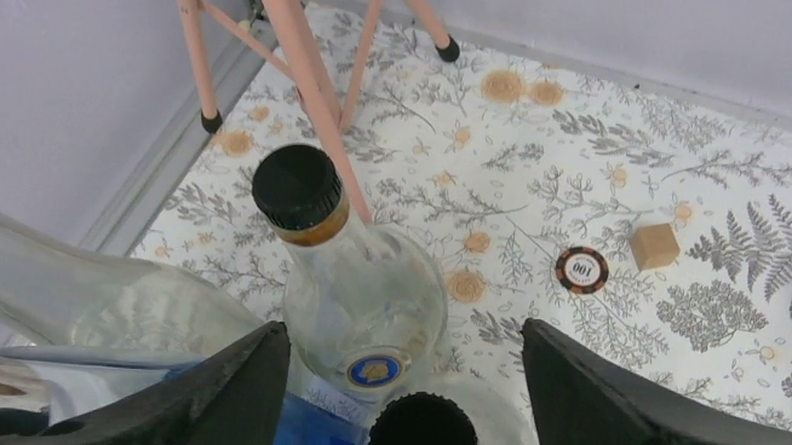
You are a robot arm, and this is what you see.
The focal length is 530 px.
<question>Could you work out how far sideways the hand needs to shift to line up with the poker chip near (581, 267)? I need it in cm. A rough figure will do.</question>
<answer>14 to the right</answer>
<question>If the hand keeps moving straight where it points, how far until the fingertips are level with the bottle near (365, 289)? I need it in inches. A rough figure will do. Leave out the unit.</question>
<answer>2</answer>
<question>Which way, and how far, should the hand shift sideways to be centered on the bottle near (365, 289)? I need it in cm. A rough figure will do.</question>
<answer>2 to the left</answer>
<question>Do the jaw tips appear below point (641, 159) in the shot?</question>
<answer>yes</answer>
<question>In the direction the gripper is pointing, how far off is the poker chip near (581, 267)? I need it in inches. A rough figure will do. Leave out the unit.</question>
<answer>7</answer>
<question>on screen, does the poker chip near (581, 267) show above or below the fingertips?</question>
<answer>above</answer>
